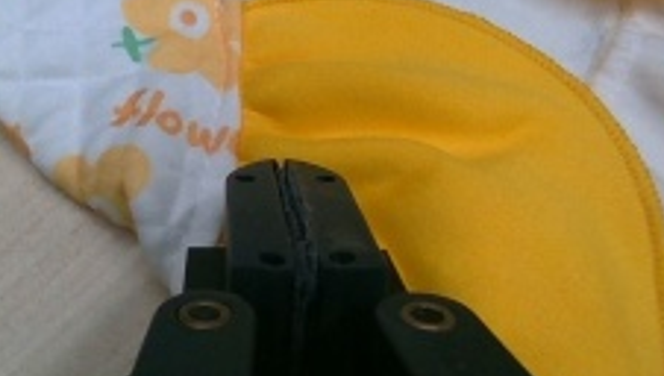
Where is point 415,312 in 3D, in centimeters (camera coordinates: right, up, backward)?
(0.9, -1.4, -7.5)

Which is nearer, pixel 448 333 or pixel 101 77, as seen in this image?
pixel 448 333

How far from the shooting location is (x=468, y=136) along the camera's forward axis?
119 millimetres

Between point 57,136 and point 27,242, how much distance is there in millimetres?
23

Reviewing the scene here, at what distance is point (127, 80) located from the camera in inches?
4.27

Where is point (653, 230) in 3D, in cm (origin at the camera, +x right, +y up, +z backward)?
(5.3, -0.7, -11.6)

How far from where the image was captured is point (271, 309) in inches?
3.04

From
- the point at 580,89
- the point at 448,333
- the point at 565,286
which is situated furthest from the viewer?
the point at 580,89

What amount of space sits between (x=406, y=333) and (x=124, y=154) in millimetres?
55

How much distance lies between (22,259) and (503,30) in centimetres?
10.5

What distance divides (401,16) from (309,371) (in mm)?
83

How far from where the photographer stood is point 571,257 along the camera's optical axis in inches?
4.09

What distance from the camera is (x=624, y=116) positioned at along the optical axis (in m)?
0.13

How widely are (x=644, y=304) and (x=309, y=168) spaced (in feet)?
0.18

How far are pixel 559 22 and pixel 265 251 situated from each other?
10.0 cm

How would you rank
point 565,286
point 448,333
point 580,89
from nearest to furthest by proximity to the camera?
point 448,333 < point 565,286 < point 580,89

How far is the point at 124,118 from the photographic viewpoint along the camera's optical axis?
104 mm

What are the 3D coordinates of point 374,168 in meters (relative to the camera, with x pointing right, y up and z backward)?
(0.007, 0.003, -0.111)

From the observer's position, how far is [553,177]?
0.11 metres

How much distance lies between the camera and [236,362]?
0.06 meters

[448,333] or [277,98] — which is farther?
[277,98]

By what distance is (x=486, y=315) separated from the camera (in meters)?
0.10

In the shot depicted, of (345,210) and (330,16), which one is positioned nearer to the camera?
(345,210)
